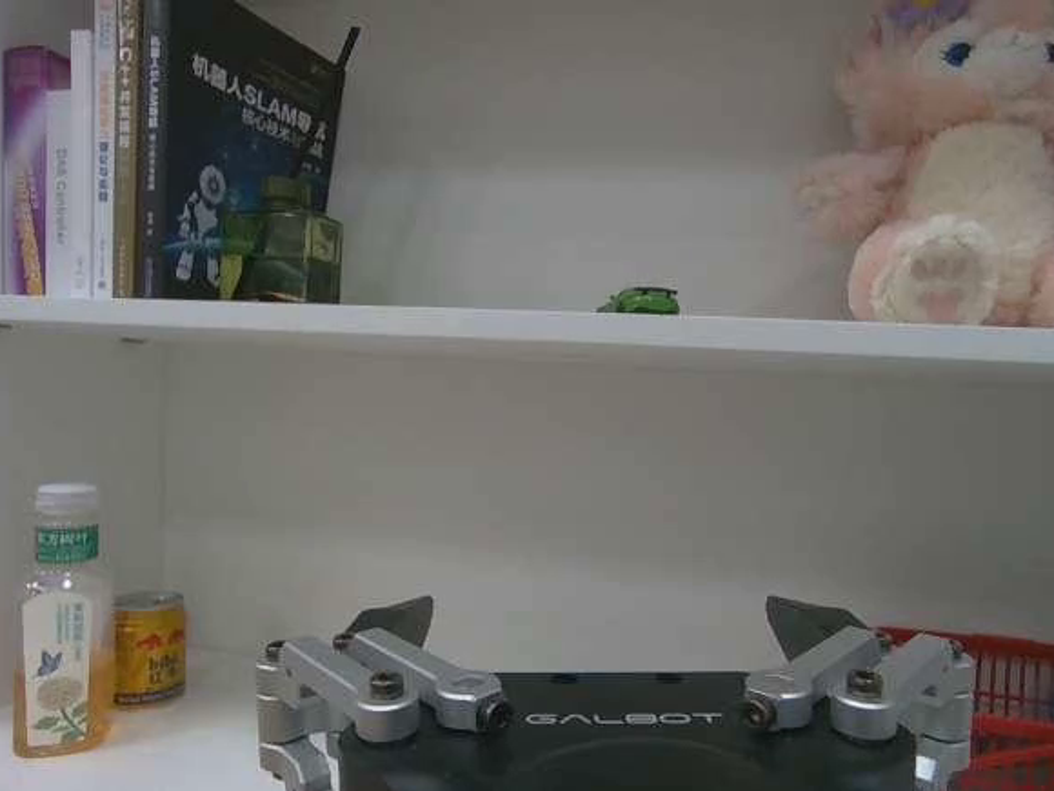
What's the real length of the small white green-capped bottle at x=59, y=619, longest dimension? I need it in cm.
20.5 cm
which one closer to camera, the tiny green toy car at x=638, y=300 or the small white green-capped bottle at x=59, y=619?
the tiny green toy car
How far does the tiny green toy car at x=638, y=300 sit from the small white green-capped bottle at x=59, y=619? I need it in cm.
48.4 cm
